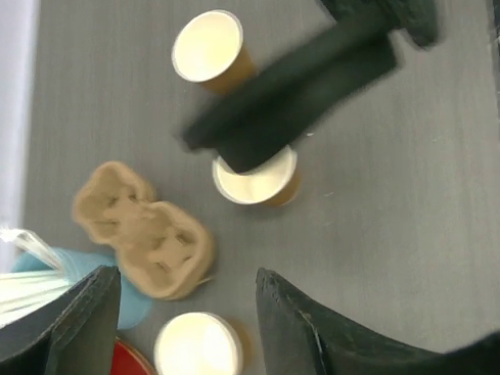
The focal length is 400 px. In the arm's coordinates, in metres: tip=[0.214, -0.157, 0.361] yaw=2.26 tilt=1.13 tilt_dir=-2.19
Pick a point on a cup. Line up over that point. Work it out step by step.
Cup: pixel (212, 59)
Going straight down, the gripper lands at: (341, 293)
Gap right in the image ≈ -0.109 m
Gap up in the image ≈ 0.270 m
Image right, in the arm's axes = (cos(yaw), sin(yaw)) = (cos(2.26), sin(2.26)) = (-0.636, 0.772)
Image up, in the arm's axes = (-sin(yaw), cos(yaw)) = (-0.772, -0.636)
Move = gap right * image right + gap up * image up = -0.109 * (-0.636, 0.772) + 0.270 * (-0.772, -0.636) = (-0.139, -0.256) m
Goal = tip + move = (0.214, -0.157) + (-0.139, -0.256) = (0.075, -0.413) m
Distance to move = sqrt((-0.139)^2 + (-0.256)^2) = 0.291 m
Lined up to begin with (within 0.02 m)? 0.291 >= 0.02, so no
